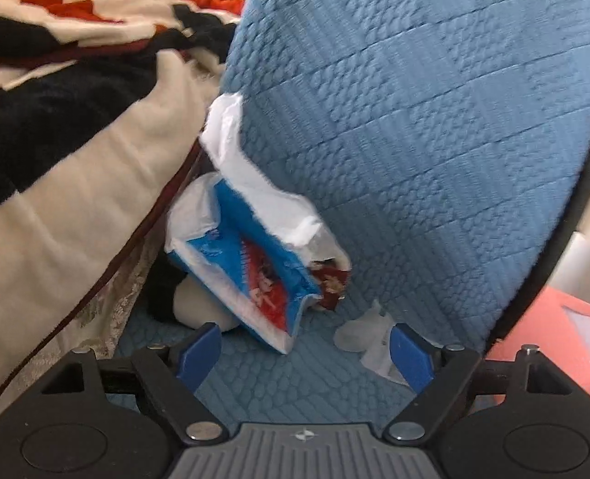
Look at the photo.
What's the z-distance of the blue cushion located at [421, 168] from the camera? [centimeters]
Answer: The blue cushion located at [421, 168] sits about 29.0 cm away.
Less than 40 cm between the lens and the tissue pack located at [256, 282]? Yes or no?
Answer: yes
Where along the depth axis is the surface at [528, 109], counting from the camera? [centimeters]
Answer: Estimated at 24.6 cm.
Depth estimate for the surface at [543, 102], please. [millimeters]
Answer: The surface at [543, 102] sits about 239 mm away.
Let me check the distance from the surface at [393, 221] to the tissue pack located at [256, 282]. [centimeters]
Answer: The distance is about 14.3 cm.
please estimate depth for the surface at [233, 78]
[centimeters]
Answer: Around 27.0 cm.
